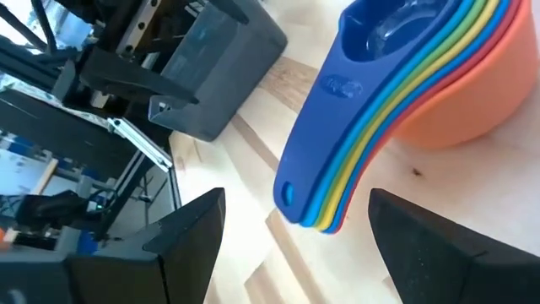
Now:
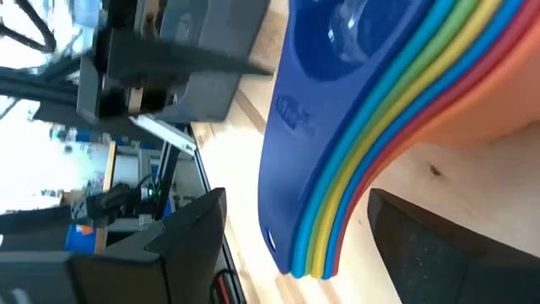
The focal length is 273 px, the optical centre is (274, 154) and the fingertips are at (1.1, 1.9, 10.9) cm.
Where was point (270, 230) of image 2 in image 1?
[290, 183]
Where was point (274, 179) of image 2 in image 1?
[305, 138]
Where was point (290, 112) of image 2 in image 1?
[335, 83]
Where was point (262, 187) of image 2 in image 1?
[291, 146]
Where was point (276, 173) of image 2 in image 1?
[308, 133]
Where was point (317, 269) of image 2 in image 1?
[325, 222]
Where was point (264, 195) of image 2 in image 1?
[291, 153]
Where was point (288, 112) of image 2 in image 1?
[334, 83]
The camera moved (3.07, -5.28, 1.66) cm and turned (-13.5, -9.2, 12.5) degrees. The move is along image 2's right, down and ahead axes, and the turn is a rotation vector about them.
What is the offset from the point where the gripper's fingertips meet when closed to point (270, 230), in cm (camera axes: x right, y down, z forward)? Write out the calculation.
Match in image 1: (290, 183)
Lens distortion: small
Without the rotation = (290, 183) rotated by (13.5, 9.2, -12.5) degrees = (334, 109)
Shift in y = 109 - 230 = -121 px
Pixels from centre = 109 - 154 = -45 px
Depth = (focal length · move down - pixels from centre · move ahead) / shift = (273 · (-5.28) - (-45) · 1.66) / (-121) = (-1441.44 - (-74.7)) / (-121) = -1366.74 / (-121) = 11.3 cm
Right of the camera = (x - centre x) · depth / focal length = (270 - 274) · 11.3 / 273 = -0.2 cm
Down from the camera = (y - centre y) · depth / focal length = (230 - 154) · 11.3 / 273 = 3.1 cm
From the fingertips = (right, down, depth) - fingertips = (-0.2, 3.1, 11.3) - (1.1, 1.9, 10.9) = (-1.3, 1.2, 0.4) cm
If I closed now, would that point be between the fingertips? maybe
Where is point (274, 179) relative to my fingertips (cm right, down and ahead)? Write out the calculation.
Match in image 1: (305, 138)
Lens distortion: small
Without the rotation = (305, 138) rotated by (13.5, 9.2, -12.5) degrees = (341, 58)
Shift in y = 58 - 179 = -121 px
Pixels from centre = 58 - 154 = -96 px
Depth = (focal length · move down - pixels from centre · move ahead) / shift = (273 · (-5.28) - (-96) · 1.66) / (-121) = (-1441.44 - (-159.36)) / (-121) = -1282.08 / (-121) = 10.6 cm
Right of the camera = (x - centre x) · depth / focal length = (274 - 274) · 10.6 / 273 = 0.0 cm
Down from the camera = (y - centre y) · depth / focal length = (179 - 154) · 10.6 / 273 = 1.0 cm
From the fingertips = (right, down, depth) - fingertips = (0.0, 1.0, 10.6) - (1.1, 1.9, 10.9) = (-1.1, -0.9, -0.3) cm
If I closed now, would that point be between the fingertips? yes
